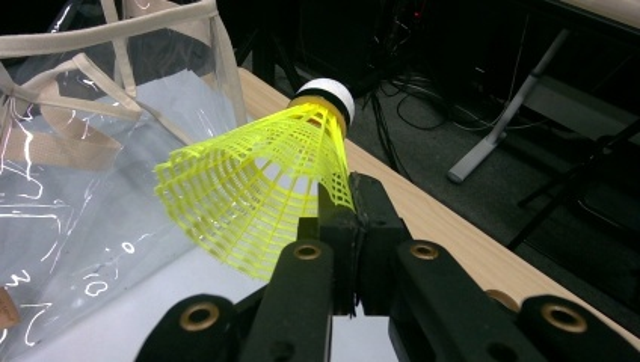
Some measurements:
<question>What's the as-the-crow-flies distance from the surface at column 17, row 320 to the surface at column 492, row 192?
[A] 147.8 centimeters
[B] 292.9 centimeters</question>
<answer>A</answer>
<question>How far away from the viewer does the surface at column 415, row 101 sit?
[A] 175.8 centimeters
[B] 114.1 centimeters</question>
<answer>A</answer>
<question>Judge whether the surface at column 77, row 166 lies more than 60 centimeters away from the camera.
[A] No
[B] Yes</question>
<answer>A</answer>
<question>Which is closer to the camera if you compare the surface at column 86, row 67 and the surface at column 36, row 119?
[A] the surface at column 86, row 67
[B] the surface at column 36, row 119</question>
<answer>B</answer>
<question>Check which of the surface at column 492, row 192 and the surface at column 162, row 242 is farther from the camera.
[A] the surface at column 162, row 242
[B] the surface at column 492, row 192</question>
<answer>B</answer>
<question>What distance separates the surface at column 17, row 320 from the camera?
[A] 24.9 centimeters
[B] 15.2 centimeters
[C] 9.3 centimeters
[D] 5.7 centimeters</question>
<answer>A</answer>
